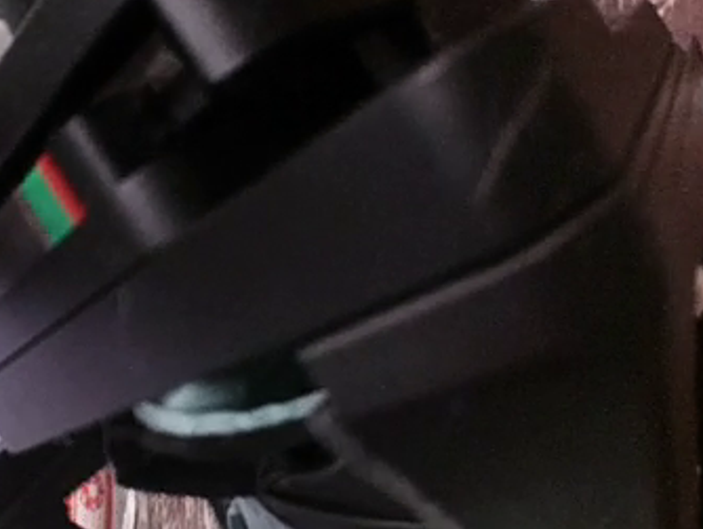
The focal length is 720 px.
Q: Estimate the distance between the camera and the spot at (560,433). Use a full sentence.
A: Judging by eye, the spot at (560,433) is 1.6in from the camera.
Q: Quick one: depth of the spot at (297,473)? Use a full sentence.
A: The camera sees the spot at (297,473) at a depth of 2.9in.
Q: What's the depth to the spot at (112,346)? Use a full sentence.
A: The distance from the camera to the spot at (112,346) is 2.1in.
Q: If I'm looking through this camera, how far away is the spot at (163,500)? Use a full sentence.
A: The range from the camera to the spot at (163,500) is 15.2in.
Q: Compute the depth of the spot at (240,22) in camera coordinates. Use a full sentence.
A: Looking through the camera, the spot at (240,22) is about 1.4in away.
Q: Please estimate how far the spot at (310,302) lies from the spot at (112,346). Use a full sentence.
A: The estimated distance from the spot at (112,346) to the spot at (310,302) is 0.8in.
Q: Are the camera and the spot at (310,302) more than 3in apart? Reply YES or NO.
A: NO.
